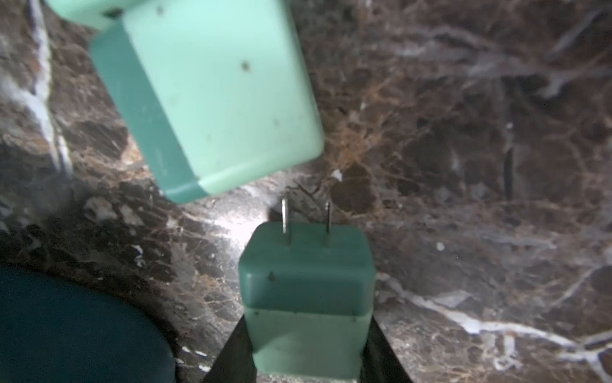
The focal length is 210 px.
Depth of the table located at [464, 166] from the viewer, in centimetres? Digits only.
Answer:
6.9
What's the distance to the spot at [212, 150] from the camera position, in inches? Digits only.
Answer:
2.0
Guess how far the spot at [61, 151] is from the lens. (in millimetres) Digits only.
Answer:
88
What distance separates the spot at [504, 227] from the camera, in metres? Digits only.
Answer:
0.075
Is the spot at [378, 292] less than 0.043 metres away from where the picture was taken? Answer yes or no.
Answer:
No
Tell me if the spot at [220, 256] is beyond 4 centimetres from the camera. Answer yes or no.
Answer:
Yes
